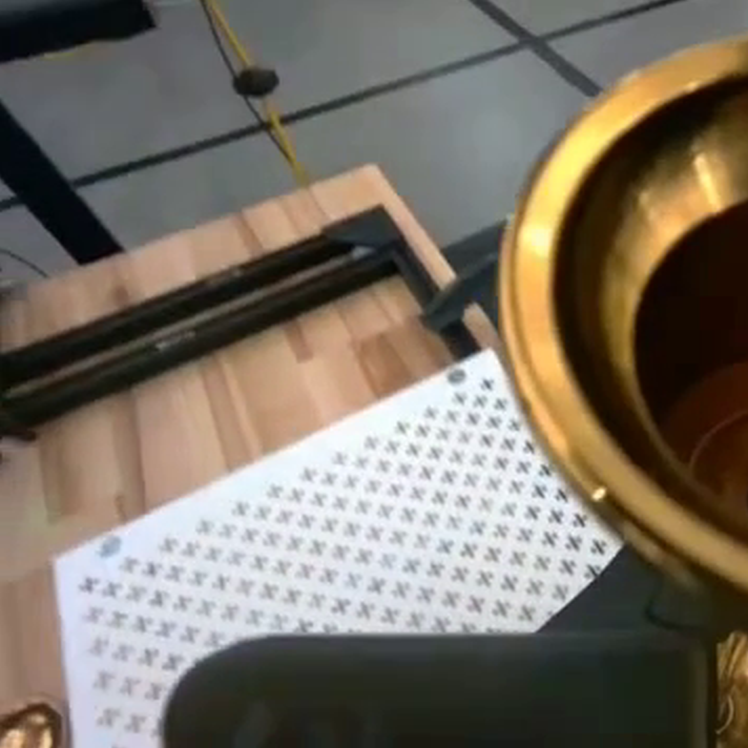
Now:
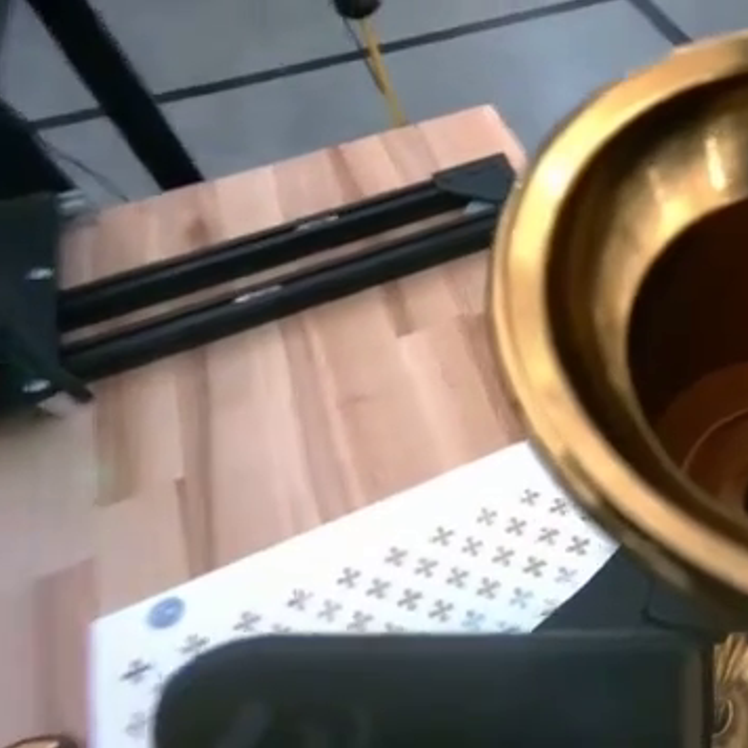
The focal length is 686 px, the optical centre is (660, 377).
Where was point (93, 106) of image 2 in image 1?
[10, 196]
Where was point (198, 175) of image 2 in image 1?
[117, 247]
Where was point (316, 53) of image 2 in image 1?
[219, 130]
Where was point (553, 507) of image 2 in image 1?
[390, 445]
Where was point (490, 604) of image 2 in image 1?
[344, 511]
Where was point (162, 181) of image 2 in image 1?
[79, 257]
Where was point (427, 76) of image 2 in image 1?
[340, 139]
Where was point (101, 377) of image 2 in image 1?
[42, 422]
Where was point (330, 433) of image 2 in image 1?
[245, 444]
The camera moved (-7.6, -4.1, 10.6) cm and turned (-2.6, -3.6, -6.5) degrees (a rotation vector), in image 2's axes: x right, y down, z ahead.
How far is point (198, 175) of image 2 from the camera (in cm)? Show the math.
In image 1: (117, 247)
Lens distortion: too large to triangulate
Depth: about 123.9 cm
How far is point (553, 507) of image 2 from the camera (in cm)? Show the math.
In image 1: (390, 445)
Lens distortion: small
With the camera's turn undone = (390, 445) rotated by (2.6, 3.6, 6.5) degrees = (435, 385)
Shift in y = 385 - 507 = -122 px
Pixels from centre = 385 - 377 = 8 px
Depth = (focal length * move down - pixels from centre * move ahead) / shift = (686 * (-4.1) - 8 * 10.6) / (-122) = (-2812.6 - 84.8) / (-122) = -2897.4 / (-122) = 23.7 cm
